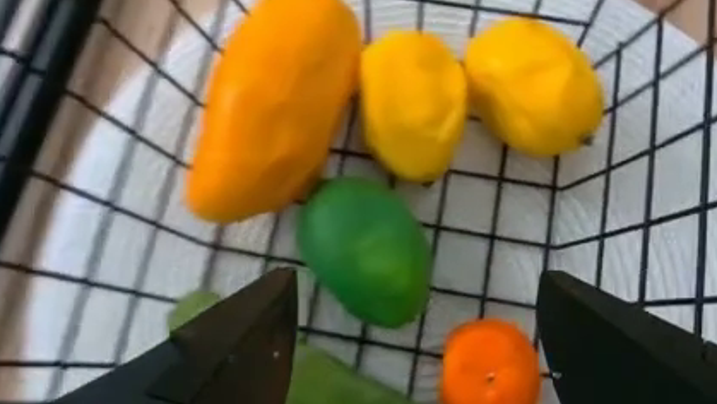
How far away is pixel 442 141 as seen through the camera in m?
0.231

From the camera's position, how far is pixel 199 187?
222 millimetres

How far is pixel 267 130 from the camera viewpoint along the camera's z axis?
225 mm

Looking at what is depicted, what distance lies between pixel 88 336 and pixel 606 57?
28.2 cm

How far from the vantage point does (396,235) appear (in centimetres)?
21.9

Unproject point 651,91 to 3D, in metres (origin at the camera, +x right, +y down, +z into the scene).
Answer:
(0.149, -0.056, 0.274)

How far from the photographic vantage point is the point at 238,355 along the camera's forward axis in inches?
2.82

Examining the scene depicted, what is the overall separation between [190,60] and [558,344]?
0.254 m

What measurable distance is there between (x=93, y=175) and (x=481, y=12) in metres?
0.214

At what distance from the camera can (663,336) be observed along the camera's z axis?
0.074 m

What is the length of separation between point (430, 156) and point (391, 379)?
100mm

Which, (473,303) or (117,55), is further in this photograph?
(117,55)

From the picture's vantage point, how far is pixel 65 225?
0.896 feet

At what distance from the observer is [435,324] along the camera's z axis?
0.253 metres

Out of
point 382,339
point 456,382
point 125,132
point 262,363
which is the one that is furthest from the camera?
point 125,132

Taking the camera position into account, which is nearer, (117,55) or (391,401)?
(391,401)

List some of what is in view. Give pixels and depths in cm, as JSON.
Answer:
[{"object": "green fruit", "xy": [367, 249], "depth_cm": 21.9}, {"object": "orange fruit", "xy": [274, 100], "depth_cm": 22.7}]

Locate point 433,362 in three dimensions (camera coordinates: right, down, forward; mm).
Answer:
(34, 72, 249)
